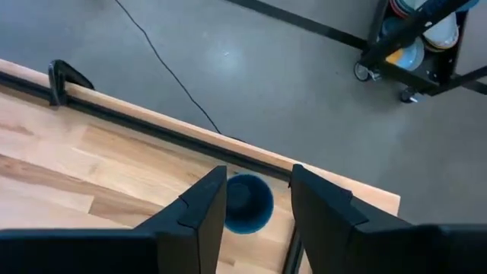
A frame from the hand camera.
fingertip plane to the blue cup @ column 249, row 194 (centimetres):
25
